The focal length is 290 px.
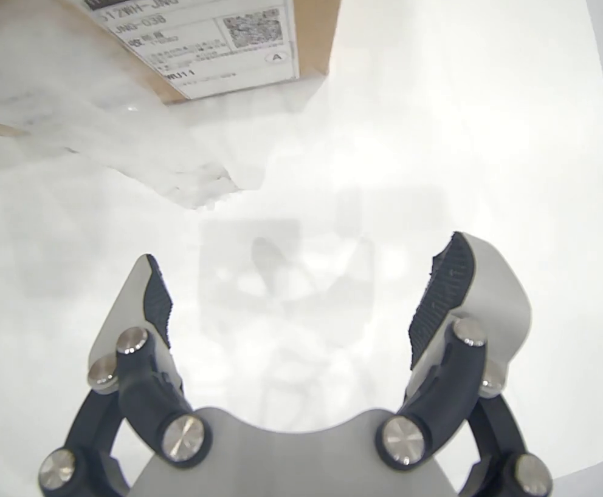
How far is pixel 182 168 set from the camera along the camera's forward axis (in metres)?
0.195

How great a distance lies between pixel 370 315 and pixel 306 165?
114 mm

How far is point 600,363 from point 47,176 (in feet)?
1.457

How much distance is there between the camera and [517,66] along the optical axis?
0.587 feet

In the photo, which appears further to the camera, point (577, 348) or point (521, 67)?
point (577, 348)

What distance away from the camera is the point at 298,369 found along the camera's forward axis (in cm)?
21.3

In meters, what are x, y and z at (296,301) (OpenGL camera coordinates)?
(-0.006, -0.038, -0.206)

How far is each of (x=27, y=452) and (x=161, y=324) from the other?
0.935ft

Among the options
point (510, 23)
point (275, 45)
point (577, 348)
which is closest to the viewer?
point (275, 45)

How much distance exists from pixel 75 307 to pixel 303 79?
0.768ft

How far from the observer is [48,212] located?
0.663 ft

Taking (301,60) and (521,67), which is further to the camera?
(521,67)

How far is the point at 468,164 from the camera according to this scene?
18.8cm

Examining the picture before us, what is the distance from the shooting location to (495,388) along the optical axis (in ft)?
0.247

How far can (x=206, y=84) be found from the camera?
0.167 metres

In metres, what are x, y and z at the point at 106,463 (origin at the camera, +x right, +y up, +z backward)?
(-0.050, -0.055, -0.070)

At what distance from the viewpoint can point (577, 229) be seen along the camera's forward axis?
0.194 metres

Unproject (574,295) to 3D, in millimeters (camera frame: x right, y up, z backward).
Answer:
(201, -35, -200)

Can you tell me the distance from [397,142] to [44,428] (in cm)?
36.3

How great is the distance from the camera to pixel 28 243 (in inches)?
8.10

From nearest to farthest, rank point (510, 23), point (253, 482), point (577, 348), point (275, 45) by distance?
1. point (253, 482)
2. point (275, 45)
3. point (510, 23)
4. point (577, 348)

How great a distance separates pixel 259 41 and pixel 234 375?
0.215m

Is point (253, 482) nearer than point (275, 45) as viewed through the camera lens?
Yes
